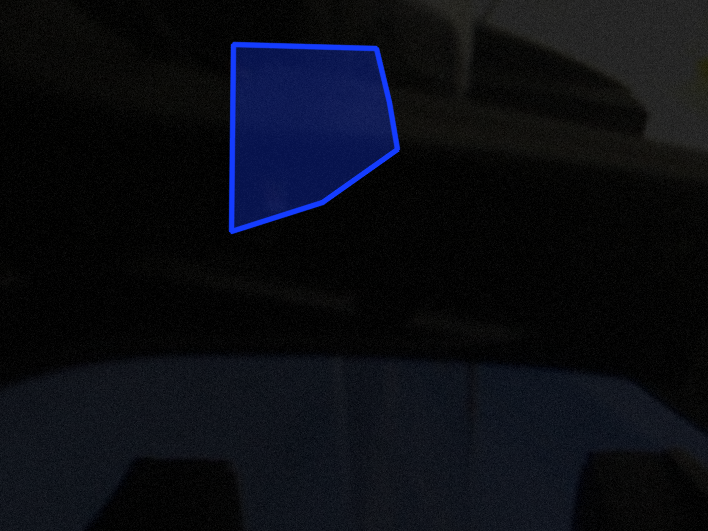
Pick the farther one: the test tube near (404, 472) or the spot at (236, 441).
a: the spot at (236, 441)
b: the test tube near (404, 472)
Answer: a
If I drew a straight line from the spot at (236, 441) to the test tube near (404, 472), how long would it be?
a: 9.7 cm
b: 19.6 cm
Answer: b
